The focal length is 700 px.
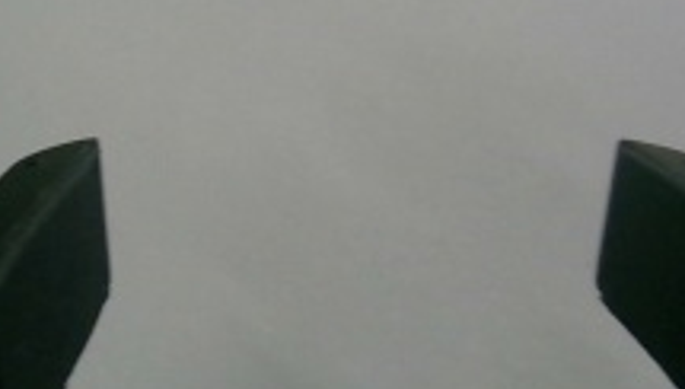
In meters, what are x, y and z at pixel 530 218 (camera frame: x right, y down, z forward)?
(0.058, 0.007, 0.224)

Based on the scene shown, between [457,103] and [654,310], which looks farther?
[457,103]

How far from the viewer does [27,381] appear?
0.239ft

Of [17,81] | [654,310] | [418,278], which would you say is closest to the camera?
[654,310]

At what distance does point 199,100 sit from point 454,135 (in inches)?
3.71

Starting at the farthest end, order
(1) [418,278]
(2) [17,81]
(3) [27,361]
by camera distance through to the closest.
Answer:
(2) [17,81], (1) [418,278], (3) [27,361]

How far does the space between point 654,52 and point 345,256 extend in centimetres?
13.5

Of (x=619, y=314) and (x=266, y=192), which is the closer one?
(x=619, y=314)

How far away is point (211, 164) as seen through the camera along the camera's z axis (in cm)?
24.1

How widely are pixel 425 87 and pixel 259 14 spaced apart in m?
0.076

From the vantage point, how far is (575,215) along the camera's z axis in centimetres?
22.3

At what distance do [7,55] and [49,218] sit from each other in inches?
9.01

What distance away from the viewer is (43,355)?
0.077 m

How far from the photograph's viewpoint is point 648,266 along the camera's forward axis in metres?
0.095

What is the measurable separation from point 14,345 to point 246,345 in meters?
0.141

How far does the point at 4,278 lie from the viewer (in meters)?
0.067

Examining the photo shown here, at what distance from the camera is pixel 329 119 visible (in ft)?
0.813

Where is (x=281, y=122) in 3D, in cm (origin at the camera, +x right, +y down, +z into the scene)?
(-2.2, -2.6, 24.8)

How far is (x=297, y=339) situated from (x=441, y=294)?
0.147ft

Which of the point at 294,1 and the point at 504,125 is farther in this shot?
the point at 294,1

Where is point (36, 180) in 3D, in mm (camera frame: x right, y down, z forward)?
(-39, -2, 85)

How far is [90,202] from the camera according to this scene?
0.091 meters

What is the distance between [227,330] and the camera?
0.689ft
